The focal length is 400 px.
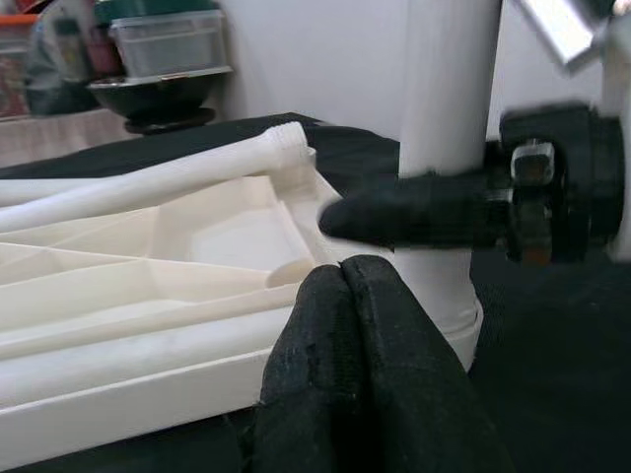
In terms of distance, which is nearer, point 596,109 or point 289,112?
point 596,109

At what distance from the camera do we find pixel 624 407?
17.8cm

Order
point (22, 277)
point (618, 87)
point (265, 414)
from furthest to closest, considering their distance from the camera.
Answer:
point (22, 277)
point (618, 87)
point (265, 414)

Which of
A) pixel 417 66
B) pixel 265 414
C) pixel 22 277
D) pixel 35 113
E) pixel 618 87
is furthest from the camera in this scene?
pixel 35 113

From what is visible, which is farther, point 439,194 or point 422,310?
point 439,194

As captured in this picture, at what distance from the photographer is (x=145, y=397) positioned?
160 mm

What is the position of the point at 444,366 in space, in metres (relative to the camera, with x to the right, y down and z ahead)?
(0.020, 0.020, 0.061)

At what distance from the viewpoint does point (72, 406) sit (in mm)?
154

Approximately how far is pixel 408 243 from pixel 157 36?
0.998m

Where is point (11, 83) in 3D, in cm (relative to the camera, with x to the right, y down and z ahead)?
(-83.6, -43.1, 107.6)

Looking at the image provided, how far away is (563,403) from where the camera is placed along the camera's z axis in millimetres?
183

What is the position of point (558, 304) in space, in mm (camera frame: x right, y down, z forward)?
(154, 42, 248)

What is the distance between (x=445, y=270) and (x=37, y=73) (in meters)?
1.319

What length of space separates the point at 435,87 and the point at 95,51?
1319mm

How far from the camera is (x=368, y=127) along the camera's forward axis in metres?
0.693

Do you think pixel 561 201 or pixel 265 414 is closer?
pixel 265 414

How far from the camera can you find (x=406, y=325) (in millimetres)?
66

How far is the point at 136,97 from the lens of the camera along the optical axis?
96.2 centimetres

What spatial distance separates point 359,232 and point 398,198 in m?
0.021

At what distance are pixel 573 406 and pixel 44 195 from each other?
40.9cm

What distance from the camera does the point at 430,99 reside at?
0.158 meters

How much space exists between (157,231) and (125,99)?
0.828 meters

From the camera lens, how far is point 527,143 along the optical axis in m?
0.141
